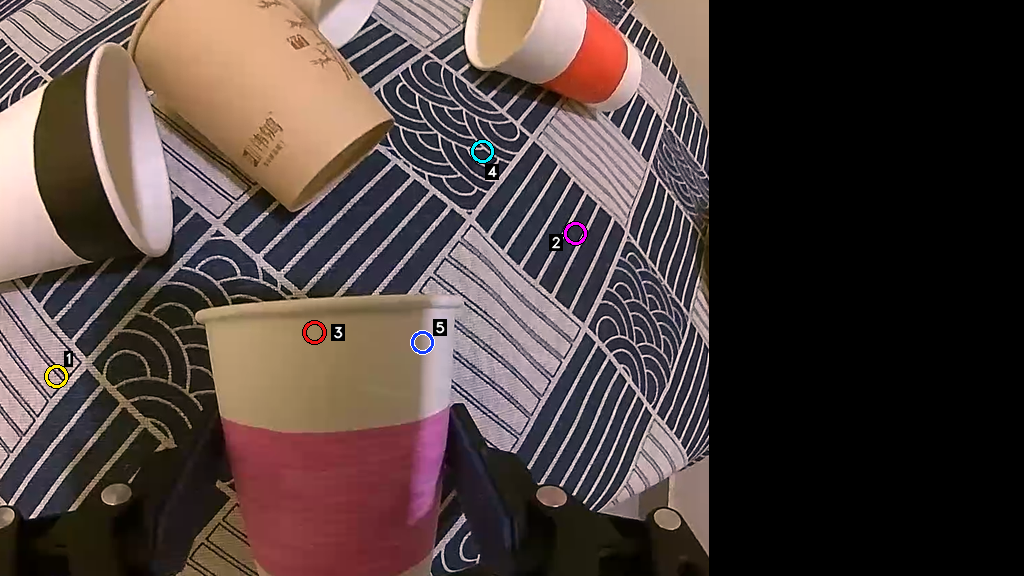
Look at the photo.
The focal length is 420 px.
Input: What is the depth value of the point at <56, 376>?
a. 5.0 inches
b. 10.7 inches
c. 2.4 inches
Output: a
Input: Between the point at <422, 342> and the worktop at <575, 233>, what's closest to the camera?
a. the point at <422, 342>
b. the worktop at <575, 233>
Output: a
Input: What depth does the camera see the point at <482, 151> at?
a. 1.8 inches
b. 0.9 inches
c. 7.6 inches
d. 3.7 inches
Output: c
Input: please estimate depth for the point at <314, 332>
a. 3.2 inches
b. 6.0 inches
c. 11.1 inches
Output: a
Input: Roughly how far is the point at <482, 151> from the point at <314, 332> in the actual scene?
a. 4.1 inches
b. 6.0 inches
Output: b
